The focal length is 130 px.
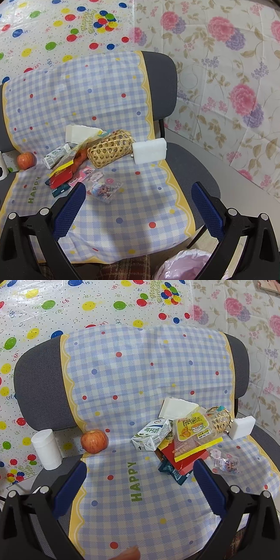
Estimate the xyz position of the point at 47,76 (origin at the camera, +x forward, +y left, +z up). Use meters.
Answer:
(0.333, 0.309, 0.221)

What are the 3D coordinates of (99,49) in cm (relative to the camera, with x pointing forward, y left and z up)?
(55.3, 20.6, 47.6)

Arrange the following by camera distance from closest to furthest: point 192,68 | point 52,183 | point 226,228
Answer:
point 226,228 → point 52,183 → point 192,68

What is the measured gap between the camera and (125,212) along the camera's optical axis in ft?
0.889

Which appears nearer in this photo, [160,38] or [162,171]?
[162,171]

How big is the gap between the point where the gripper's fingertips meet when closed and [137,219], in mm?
185

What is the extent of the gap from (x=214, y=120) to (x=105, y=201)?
48.4 cm

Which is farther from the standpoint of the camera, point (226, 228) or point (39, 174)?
point (39, 174)

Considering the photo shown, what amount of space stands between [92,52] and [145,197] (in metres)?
0.683

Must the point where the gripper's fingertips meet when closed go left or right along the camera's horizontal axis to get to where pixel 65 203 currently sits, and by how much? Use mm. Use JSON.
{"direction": "left", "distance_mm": 50}

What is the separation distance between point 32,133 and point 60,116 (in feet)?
0.427

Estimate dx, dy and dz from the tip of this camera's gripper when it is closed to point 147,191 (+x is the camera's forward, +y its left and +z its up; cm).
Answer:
(19.6, -2.0, -9.0)

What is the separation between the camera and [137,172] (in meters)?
0.386

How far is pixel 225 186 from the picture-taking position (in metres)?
0.504

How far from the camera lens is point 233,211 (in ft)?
0.195

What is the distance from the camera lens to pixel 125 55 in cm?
41.3

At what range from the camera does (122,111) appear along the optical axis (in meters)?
0.462

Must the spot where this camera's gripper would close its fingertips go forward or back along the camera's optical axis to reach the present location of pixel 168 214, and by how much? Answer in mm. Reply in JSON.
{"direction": "forward", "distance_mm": 138}

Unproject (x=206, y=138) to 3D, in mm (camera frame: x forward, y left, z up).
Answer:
(538, -293, 7)

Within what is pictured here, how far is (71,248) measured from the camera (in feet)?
0.622

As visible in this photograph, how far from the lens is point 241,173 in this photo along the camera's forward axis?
0.424 meters

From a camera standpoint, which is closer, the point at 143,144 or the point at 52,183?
the point at 52,183

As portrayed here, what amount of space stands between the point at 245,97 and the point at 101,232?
22.57 inches

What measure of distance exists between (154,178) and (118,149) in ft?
0.449

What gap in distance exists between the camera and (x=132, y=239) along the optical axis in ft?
0.710

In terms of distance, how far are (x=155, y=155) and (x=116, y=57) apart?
0.369m

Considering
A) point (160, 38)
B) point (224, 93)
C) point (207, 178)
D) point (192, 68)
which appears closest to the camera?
point (207, 178)
